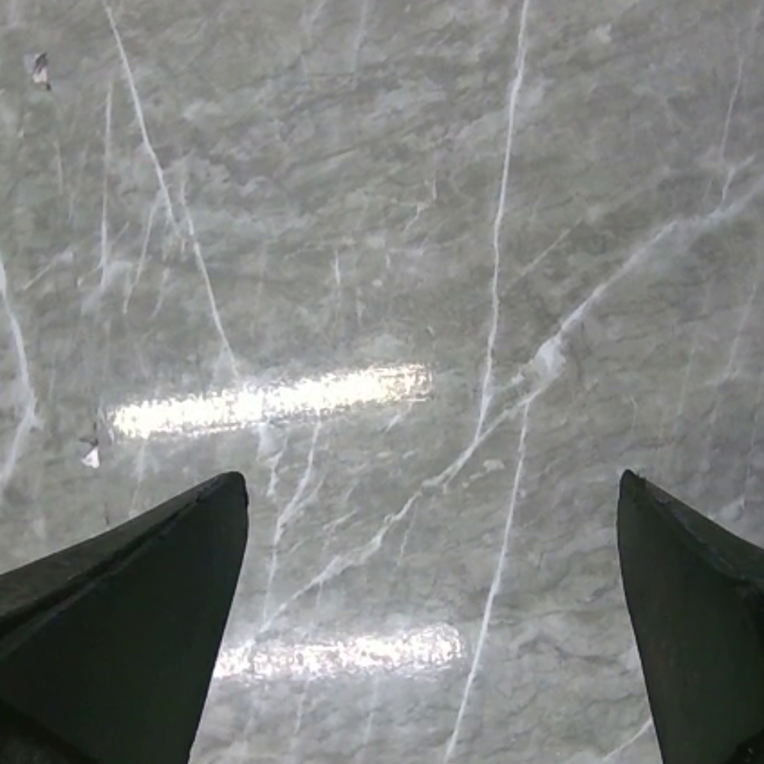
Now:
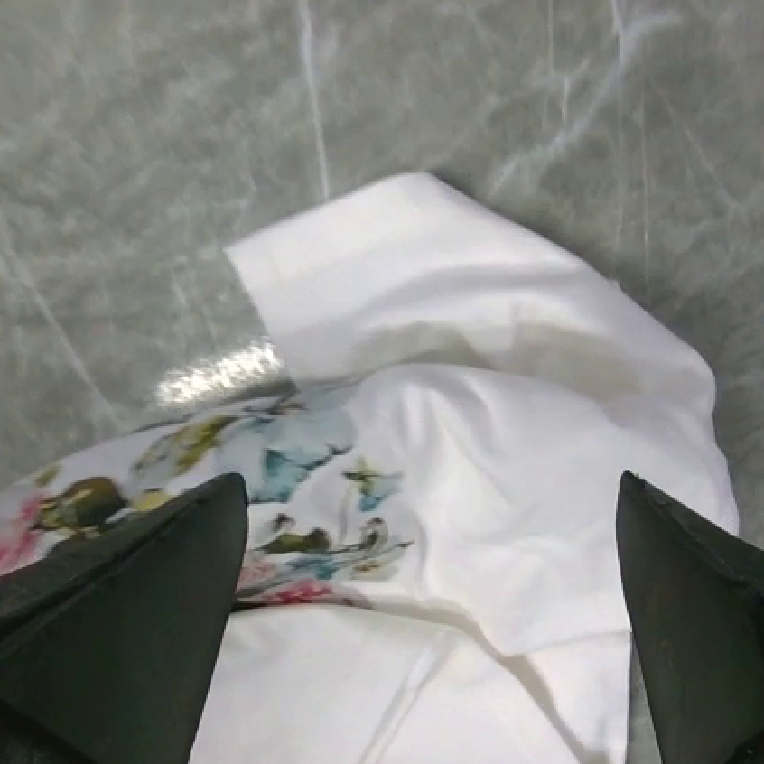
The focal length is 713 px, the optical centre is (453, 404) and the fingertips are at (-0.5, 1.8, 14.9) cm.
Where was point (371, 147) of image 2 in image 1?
[550, 184]
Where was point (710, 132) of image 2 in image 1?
out of view
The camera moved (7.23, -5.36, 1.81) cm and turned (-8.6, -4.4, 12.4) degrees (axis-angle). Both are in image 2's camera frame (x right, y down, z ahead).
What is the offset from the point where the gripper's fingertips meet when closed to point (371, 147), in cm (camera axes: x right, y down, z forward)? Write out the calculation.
In image 1: (550, 184)
Lens distortion: small
With the camera's turn undone = (550, 184) rotated by (8.6, 4.4, -12.4) degrees = (548, 34)
Disparity in x = 548 − 371 = 177 px
Pixels from centre = 548 − 453 = 95 px
Depth = (focal length × move right − pixels from centre × move ahead) / disparity = (713 × 7.23 − 95 × 1.81) / 177 = (5154.99 − 171.95) / 177 = 4983.04 / 177 = 28.2 cm
Right of the camera = (x − centre x) × depth / focal length = (371 − 453) × 28.2 / 713 = -3.2 cm
Down from the camera = (y − centre y) × depth / focal length = (147 − 404) × 28.2 / 713 = -10.2 cm
From the fingertips = (right, down, depth) − fingertips = (-3.2, -10.2, 28.2) − (-0.5, 1.8, 14.9) = (-2.7, -12.0, 13.3) cm
Between the fingers? no
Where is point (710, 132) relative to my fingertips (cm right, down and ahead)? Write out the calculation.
In image 1: out of view, so can't triangulate
Estimated depth ≈ 25.3 cm
Right of the camera = (x − centre x) × depth / focal length = (710 − 453) × 25.3 / 713 = 9.1 cm
Down from the camera = (y − centre y) × depth / focal length = (132 − 404) × 25.3 / 713 = -9.7 cm
From the fingertips = (right, down, depth) − fingertips = (9.1, -9.7, 25.3) − (-0.5, 1.8, 14.9) = (9.6, -11.5, 10.4) cm
Between the fingers? no
